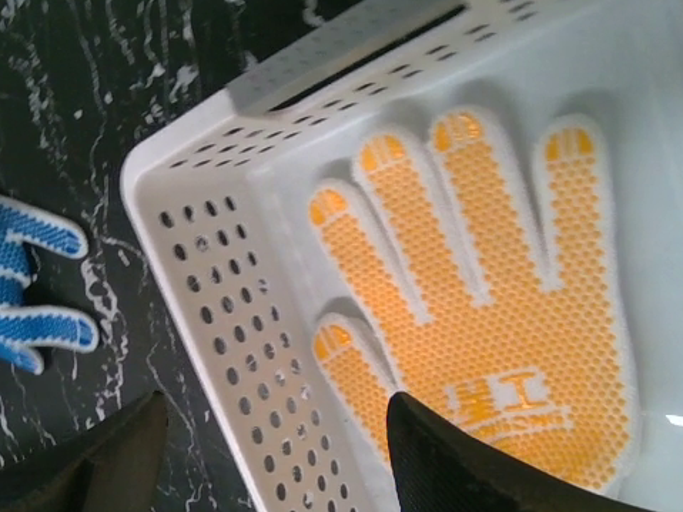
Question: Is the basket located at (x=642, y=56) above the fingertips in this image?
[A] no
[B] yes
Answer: [B]

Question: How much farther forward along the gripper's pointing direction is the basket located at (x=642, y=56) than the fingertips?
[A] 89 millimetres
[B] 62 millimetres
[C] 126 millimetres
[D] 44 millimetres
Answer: [C]

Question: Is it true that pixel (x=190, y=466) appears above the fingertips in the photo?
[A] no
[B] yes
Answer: [A]

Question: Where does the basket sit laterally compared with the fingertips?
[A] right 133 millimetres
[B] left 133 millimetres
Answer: [A]

